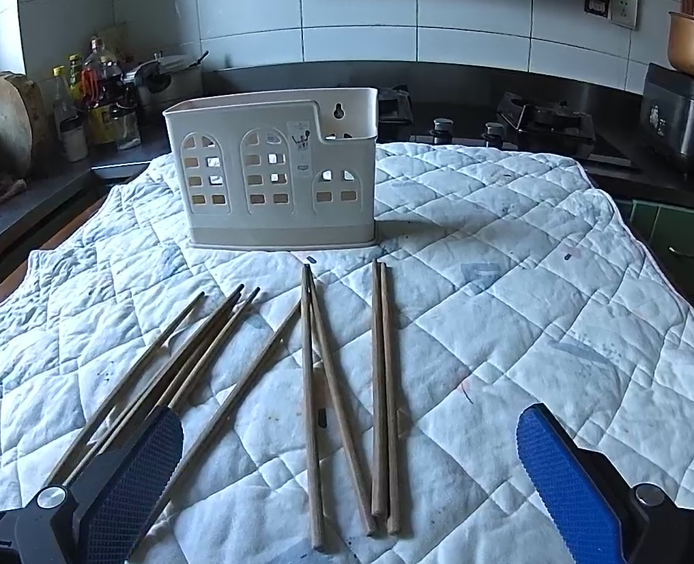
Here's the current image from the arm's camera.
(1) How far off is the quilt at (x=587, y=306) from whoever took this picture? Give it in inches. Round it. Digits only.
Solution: 13
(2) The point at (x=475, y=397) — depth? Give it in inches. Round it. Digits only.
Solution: 10
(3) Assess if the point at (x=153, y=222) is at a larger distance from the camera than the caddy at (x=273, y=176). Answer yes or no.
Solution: yes
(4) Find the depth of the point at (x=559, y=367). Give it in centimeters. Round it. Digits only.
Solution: 26
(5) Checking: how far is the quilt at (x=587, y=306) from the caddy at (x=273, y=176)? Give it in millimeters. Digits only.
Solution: 298
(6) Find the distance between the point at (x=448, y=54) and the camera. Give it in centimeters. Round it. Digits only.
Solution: 104
